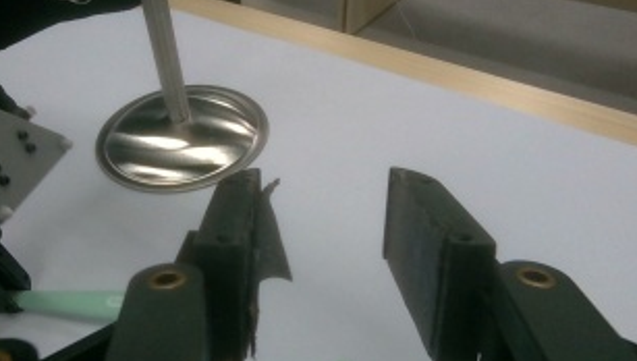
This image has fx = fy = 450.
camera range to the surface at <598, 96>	175 cm
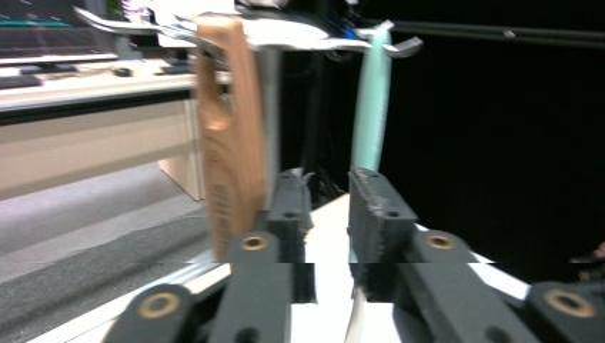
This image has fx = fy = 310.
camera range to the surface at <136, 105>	101 cm
